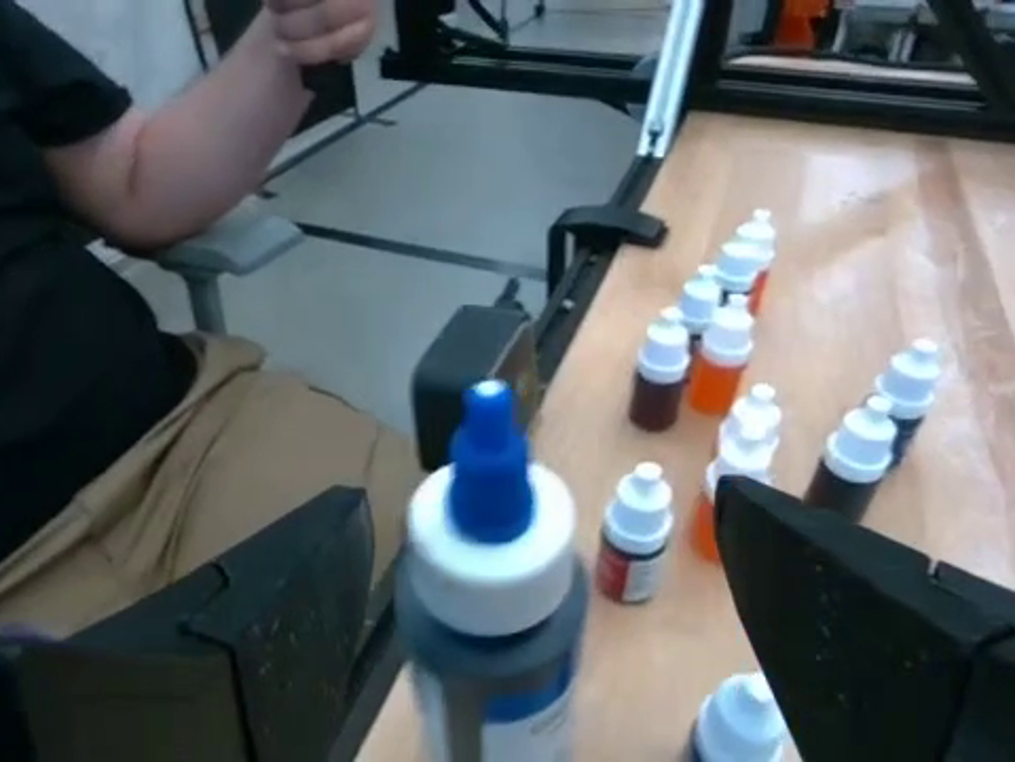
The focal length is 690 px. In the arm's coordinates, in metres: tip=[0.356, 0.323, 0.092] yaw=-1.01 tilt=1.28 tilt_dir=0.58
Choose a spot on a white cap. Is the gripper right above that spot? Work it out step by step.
White cap: pixel (639, 517)
Going straight down, the gripper lands at: (547, 502)
Offset right in the picture ≈ 0.028 m
Offset up in the picture ≈ 0.048 m (as if seen from straight overhead; perspective puts the point's pixel below the landing spot)
Picture right, in the arm's axes = (cos(yaw), sin(yaw)) = (cos(-1.01), sin(-1.01)) = (0.532, -0.847)
Picture up, in the arm's axes = (-sin(yaw), cos(yaw)) = (0.847, 0.532)
Move = offset right × picture right + offset up × picture up = 0.028 × (0.532, -0.847) + 0.048 × (0.847, 0.532) = (0.056, 0.002) m
Goal = tip + move = (0.356, 0.323) + (0.056, 0.002) = (0.412, 0.325) m
Distance to move = √(0.056² + 0.002²) = 0.056 m
Lined up (within 0.02 m)? 0.056 ≥ 0.02, so no
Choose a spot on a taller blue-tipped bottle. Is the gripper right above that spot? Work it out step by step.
Taller blue-tipped bottle: pixel (493, 591)
Going straight down, the gripper lands at: (547, 502)
Offset right in the picture ≈ -0.009 m
Offset up in the picture ≈ -0.013 m
Picture right, in the arm's axes = (cos(yaw), sin(yaw)) = (cos(-1.01), sin(-1.01)) = (0.532, -0.847)
Picture up, in the arm's axes = (-sin(yaw), cos(yaw)) = (0.847, 0.532)
Move = offset right × picture right + offset up × picture up = -0.009 × (0.532, -0.847) + (-0.013) × (0.847, 0.532) = (-0.016, 0.001) m
Goal = tip + move = (0.356, 0.323) + (-0.016, 0.001) = (0.340, 0.324) m
Distance to move = √((-0.016)² + 0.001²) = 0.016 m
Lined up (within 0.02 m)? 0.016 < 0.02, so yes
